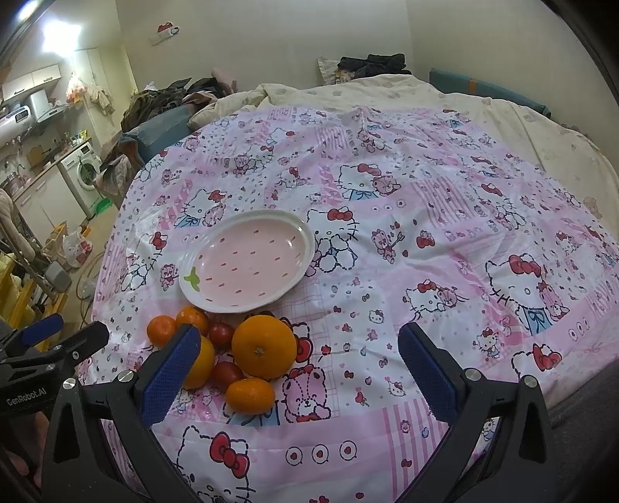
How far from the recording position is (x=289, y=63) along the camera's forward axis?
47.87 inches

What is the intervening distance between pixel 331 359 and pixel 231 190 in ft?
1.304

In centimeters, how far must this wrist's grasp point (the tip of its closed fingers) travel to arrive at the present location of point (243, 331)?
10.7

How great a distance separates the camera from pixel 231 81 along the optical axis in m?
1.110

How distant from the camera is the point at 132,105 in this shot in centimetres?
66.2

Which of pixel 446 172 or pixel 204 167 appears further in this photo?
pixel 204 167

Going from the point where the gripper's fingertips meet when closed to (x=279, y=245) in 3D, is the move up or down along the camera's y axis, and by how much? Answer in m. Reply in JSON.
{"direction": "up", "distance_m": 0.055}

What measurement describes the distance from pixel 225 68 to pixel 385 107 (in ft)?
3.655

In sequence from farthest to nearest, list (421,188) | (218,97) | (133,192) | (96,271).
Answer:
(96,271), (218,97), (133,192), (421,188)

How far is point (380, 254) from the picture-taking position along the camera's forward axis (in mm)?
308

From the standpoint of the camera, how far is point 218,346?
0.239 m

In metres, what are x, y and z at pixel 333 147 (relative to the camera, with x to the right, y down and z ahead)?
(0.081, -0.265, 0.530)

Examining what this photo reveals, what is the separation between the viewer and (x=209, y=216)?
16.70 inches

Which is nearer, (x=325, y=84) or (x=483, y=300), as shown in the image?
(x=483, y=300)

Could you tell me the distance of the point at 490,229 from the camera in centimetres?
27.2

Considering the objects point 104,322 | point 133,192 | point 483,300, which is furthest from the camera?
point 133,192

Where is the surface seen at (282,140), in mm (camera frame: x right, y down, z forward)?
(-47, -311, 581)

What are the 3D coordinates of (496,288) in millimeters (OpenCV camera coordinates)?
(245, 38, 222)

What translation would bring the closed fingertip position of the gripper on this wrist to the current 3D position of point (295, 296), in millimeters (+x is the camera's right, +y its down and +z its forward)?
(-6, 9, 152)

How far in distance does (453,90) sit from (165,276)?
1.501 m

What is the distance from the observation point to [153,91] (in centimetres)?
73.4

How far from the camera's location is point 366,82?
103.6 centimetres

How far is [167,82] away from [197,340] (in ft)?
5.970

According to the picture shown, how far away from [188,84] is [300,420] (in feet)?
5.809

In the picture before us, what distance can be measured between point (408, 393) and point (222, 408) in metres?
0.176

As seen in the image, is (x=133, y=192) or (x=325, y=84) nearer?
(x=133, y=192)

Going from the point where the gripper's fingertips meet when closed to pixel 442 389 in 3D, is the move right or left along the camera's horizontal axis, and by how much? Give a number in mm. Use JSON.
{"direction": "right", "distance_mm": 47}
